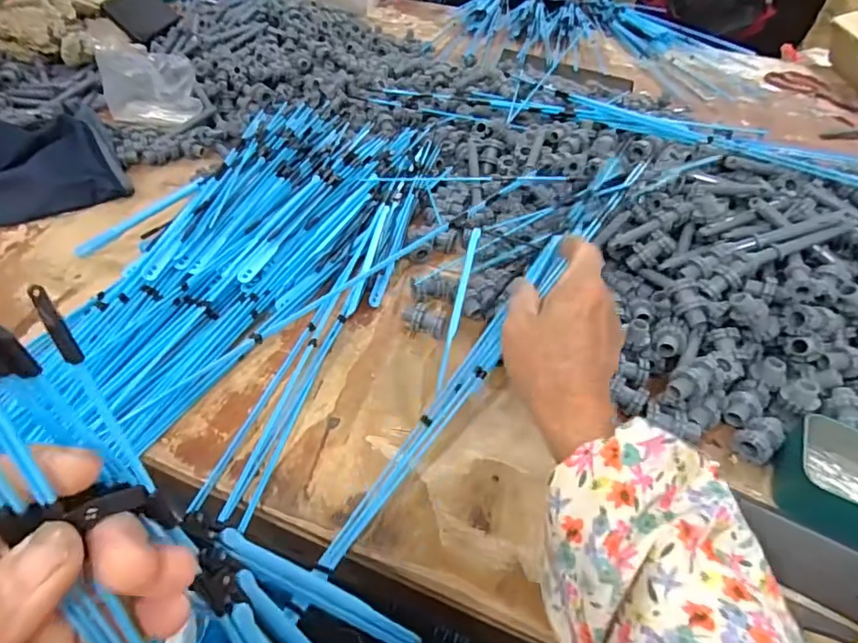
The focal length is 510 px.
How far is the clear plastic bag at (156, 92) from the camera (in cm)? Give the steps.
Edges: (101, 82), (196, 82)
True span ≈ 11.9 cm
Span in the image = 196 − 101 = 95 px
Distance = focal length × true span ÷ span in the image = 510 × 11.9 ÷ 95 = 63.9 cm
